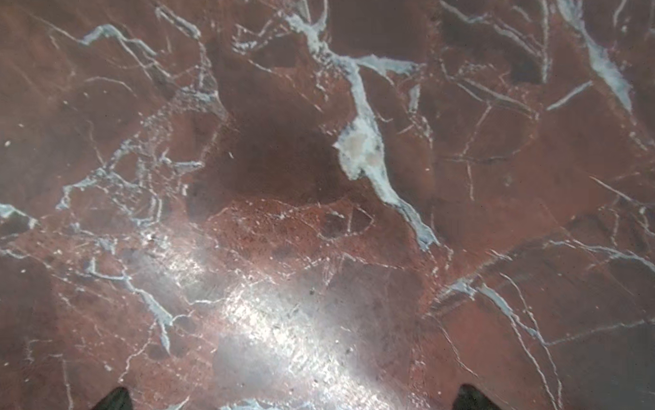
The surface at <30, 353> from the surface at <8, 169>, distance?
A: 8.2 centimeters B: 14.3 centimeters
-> A
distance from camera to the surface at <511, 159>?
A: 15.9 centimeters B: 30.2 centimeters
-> A
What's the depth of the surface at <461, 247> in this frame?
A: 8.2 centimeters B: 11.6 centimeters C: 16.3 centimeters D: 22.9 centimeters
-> C
